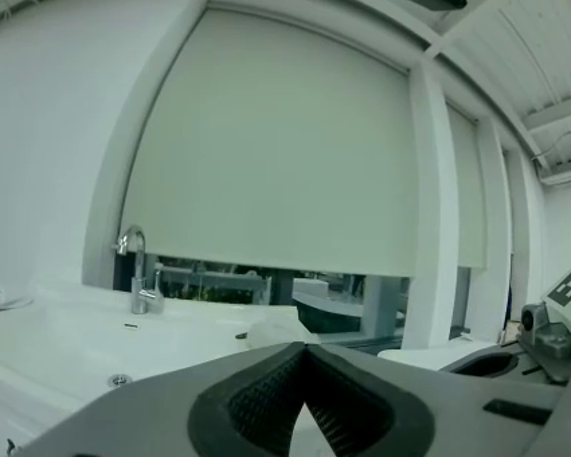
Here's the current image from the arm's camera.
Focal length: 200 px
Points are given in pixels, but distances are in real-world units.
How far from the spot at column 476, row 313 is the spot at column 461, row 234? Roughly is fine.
Straight line: 81 cm.
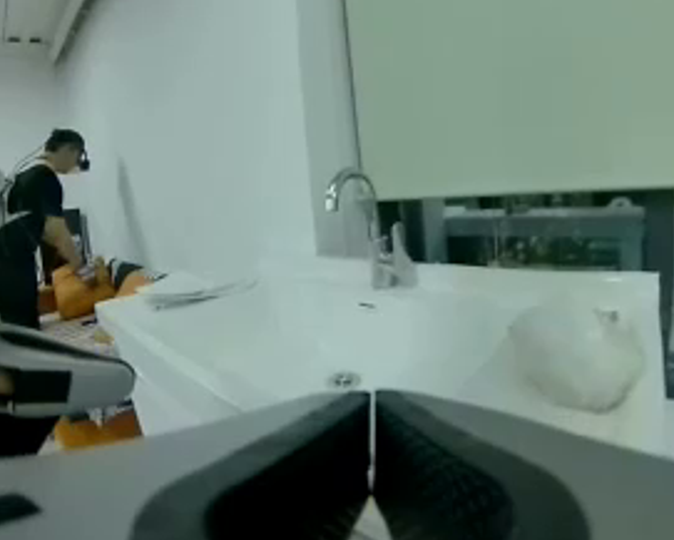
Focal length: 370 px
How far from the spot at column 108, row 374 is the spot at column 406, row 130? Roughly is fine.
Straight line: 89 cm.
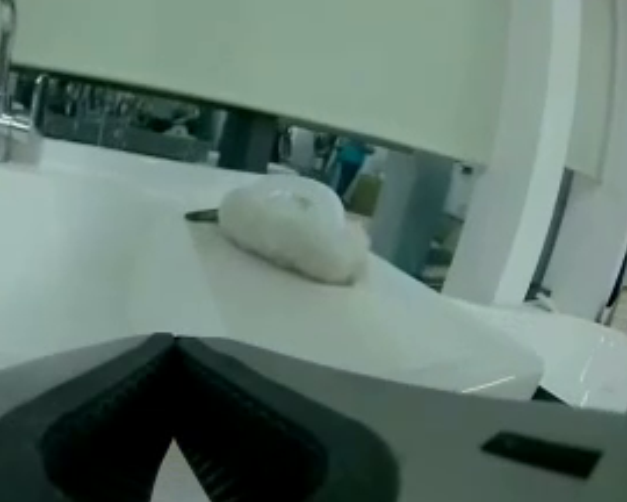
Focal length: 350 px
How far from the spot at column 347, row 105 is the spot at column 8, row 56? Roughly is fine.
Straight line: 75 cm.
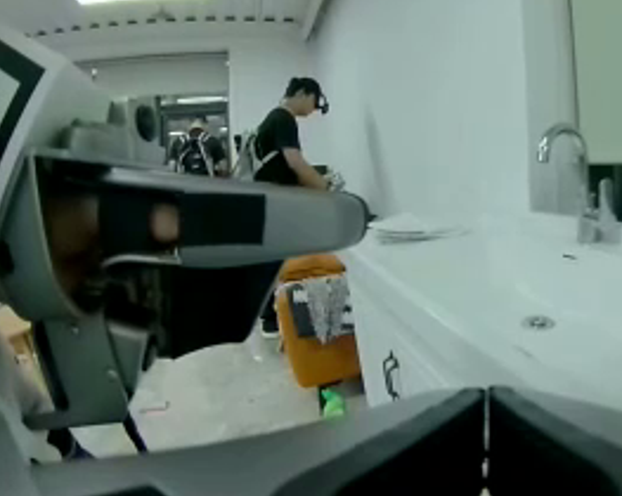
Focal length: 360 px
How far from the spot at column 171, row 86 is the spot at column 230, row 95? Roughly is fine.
Straight line: 85 cm.
